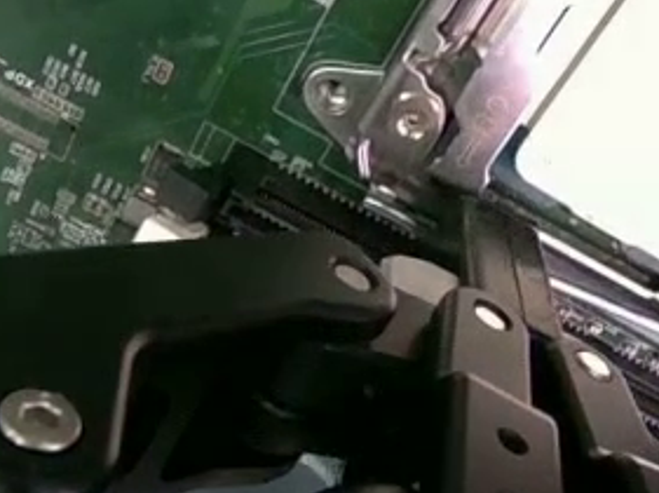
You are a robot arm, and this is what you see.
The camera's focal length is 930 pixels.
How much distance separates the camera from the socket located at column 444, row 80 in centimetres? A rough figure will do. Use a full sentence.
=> The socket located at column 444, row 80 is at a depth of 14 centimeters.
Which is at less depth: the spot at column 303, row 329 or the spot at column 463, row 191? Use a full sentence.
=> Comparing how far the spot at column 303, row 329 and the spot at column 463, row 191 are from the camera, the nearer is the spot at column 303, row 329.
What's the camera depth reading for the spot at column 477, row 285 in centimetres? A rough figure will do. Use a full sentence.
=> The spot at column 477, row 285 is at a depth of 13 centimeters.
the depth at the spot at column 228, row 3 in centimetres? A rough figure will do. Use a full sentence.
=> The range from the camera to the spot at column 228, row 3 is 15 centimeters.
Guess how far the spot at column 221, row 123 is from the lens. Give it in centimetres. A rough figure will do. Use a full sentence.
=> As far as I can tell, the spot at column 221, row 123 is 16 centimeters from the camera.
